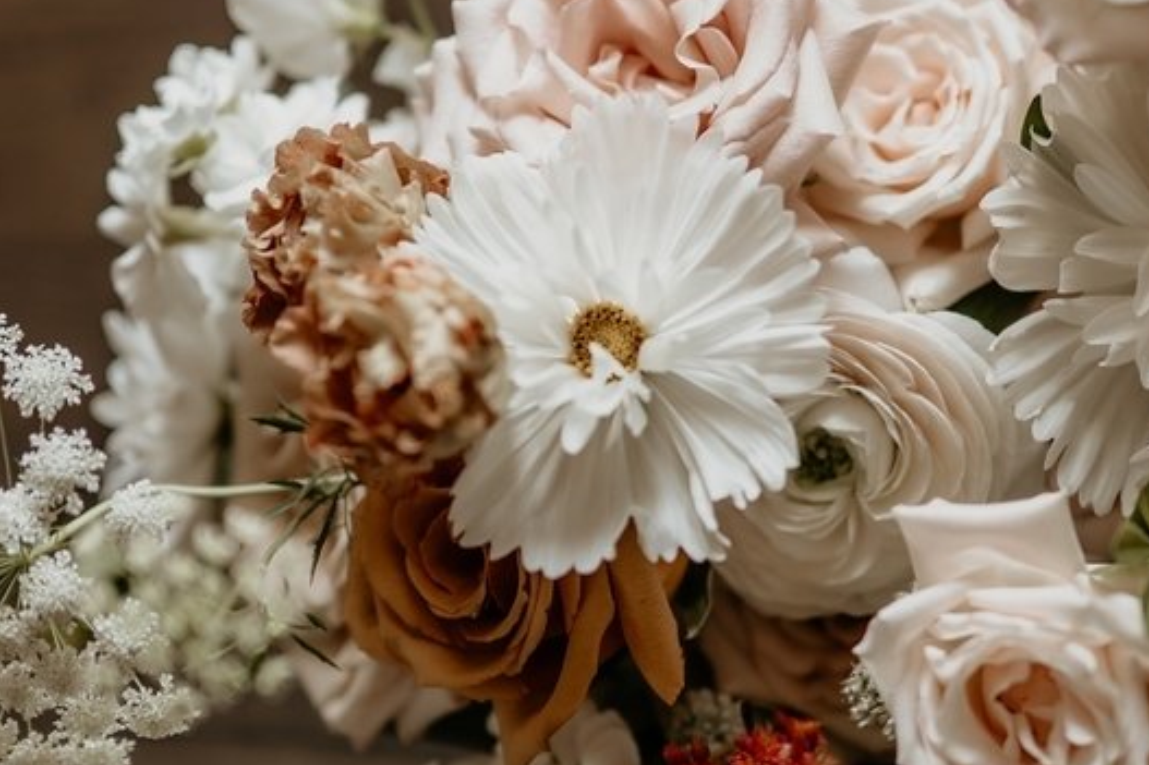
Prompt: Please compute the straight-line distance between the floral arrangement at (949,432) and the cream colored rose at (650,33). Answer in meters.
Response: 0.094m

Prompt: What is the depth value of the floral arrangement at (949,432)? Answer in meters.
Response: 0.510m

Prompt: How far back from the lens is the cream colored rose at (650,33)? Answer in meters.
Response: 0.518m

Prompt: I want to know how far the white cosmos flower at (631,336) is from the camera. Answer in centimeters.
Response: 48.6cm

